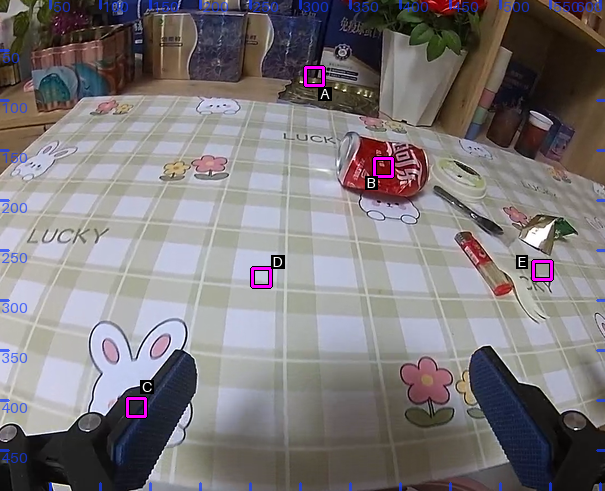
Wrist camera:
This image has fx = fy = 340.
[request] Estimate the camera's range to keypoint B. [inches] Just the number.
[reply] 14.0
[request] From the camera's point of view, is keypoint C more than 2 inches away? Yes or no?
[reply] yes
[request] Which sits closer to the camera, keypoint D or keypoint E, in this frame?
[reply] keypoint D
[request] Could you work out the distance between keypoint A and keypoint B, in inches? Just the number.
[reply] 22.3
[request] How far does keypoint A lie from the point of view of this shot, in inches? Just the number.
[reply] 31.4
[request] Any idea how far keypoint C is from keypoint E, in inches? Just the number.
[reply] 16.4
